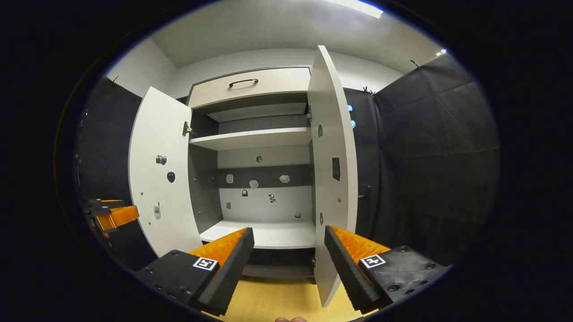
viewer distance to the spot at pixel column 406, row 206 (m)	0.632
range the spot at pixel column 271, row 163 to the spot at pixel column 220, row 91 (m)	0.449
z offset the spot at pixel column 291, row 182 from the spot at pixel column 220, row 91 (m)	0.277
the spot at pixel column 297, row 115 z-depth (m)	0.708
